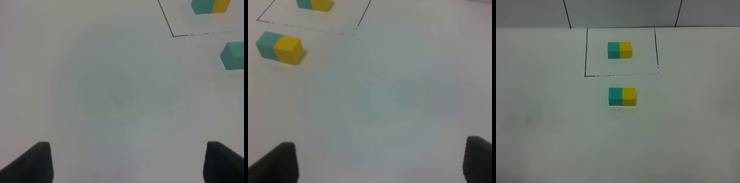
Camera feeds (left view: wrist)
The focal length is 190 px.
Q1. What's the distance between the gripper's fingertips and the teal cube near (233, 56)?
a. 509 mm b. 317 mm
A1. b

